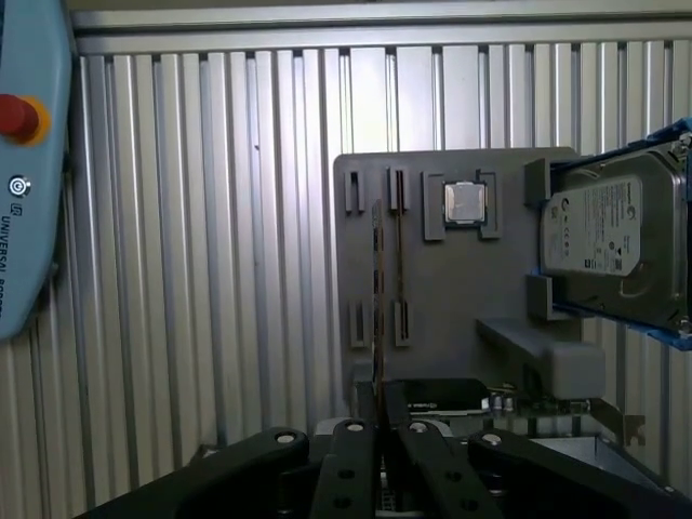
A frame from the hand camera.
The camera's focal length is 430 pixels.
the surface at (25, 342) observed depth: 0.365 meters
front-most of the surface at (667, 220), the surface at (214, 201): the surface at (667, 220)
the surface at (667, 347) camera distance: 0.376 meters
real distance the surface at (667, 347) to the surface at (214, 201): 0.417 meters
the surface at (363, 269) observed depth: 0.358 meters
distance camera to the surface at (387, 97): 0.357 meters
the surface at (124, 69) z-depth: 0.353 meters
